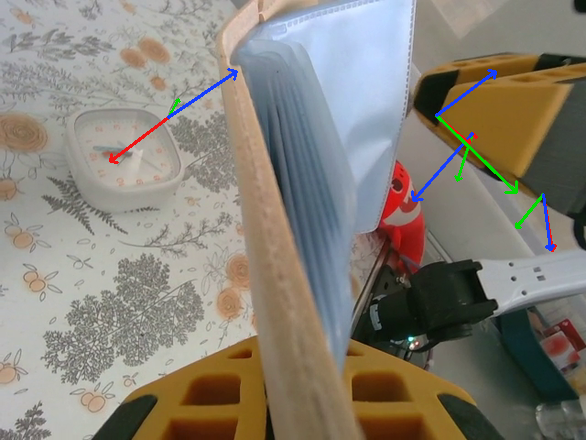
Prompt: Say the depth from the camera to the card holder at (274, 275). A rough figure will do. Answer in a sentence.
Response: Measured from the camera, the card holder at (274, 275) is 5cm away.

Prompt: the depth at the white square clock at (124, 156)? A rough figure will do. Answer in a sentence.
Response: The z-distance from the camera to the white square clock at (124, 156) is 32cm.

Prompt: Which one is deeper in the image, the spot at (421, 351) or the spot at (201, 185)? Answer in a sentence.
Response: Seen from the camera, of the spot at (201, 185) and the spot at (421, 351) the further one is the spot at (421, 351).

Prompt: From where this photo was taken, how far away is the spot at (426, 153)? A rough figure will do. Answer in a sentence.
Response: Relative to the camera, the spot at (426, 153) sits at a depth of 72cm.

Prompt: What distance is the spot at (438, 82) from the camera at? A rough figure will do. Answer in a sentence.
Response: Relative to the camera, the spot at (438, 82) sits at a depth of 16cm.

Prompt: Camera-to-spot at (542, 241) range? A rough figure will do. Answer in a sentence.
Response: From the viewpoint of this photo, the spot at (542, 241) is 69cm away.

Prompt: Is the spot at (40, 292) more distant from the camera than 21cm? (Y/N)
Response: Y

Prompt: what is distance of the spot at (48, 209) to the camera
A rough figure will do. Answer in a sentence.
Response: The spot at (48, 209) has a depth from the camera of 29cm.

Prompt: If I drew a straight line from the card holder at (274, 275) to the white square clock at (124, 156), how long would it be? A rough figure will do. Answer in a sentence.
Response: The distance of the card holder at (274, 275) from the white square clock at (124, 156) is about 31cm.

